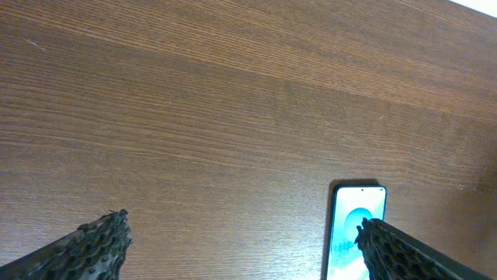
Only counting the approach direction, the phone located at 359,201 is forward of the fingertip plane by eighteen centimetres.
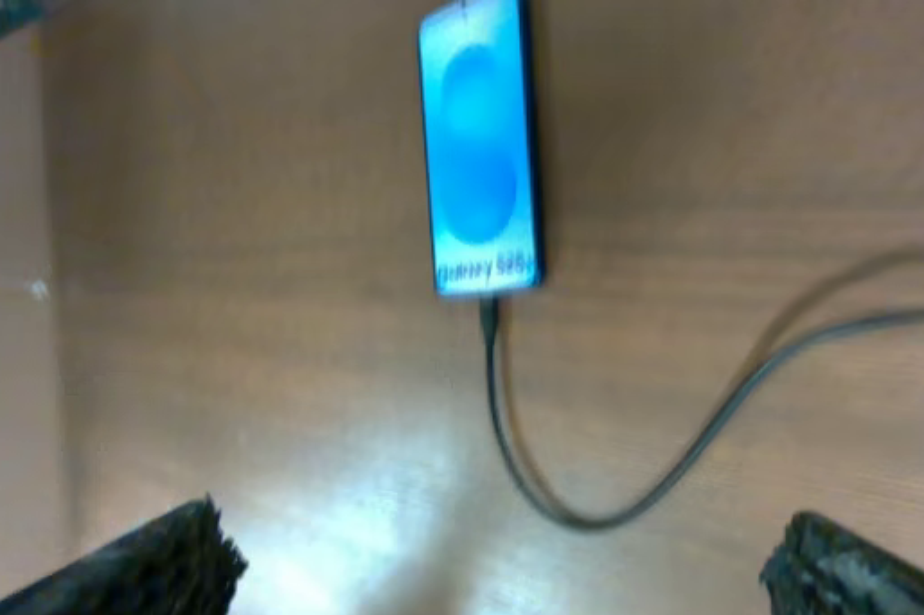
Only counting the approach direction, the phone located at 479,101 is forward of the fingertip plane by twenty-six centimetres.
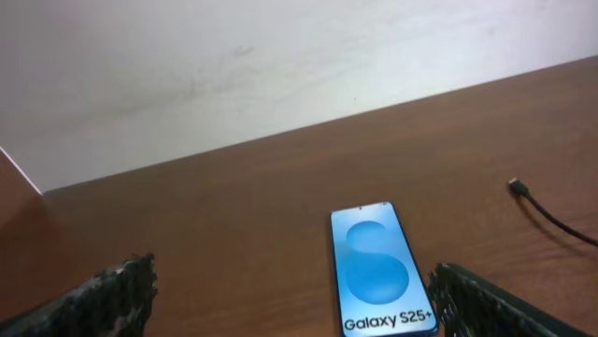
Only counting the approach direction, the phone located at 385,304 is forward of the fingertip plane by ten centimetres.
